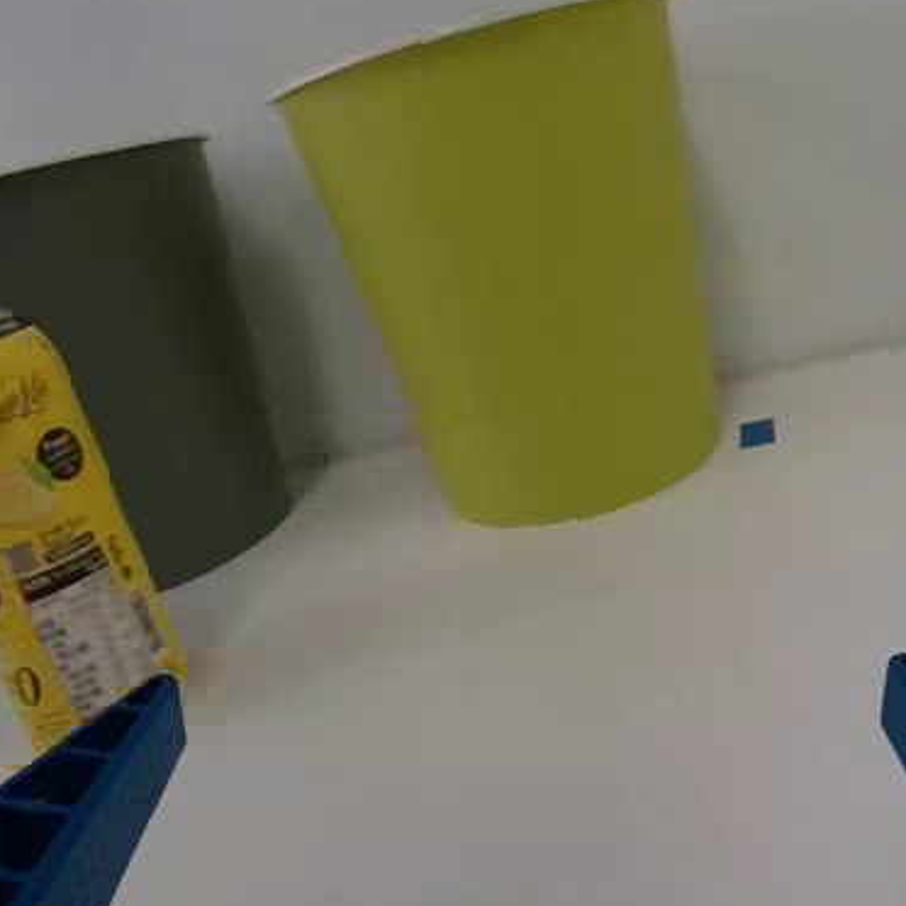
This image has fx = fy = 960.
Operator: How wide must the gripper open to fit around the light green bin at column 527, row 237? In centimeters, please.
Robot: 17.0cm
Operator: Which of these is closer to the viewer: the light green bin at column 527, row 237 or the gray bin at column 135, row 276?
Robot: the light green bin
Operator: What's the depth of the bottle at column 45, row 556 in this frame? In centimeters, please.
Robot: 34.7cm
